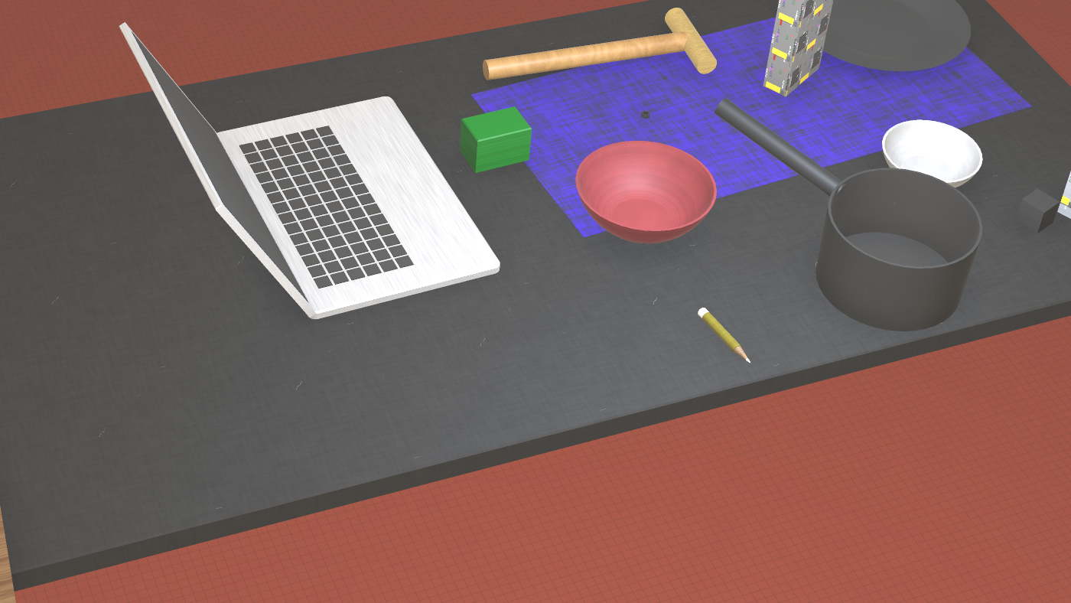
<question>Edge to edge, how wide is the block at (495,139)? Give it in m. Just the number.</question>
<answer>0.09</answer>
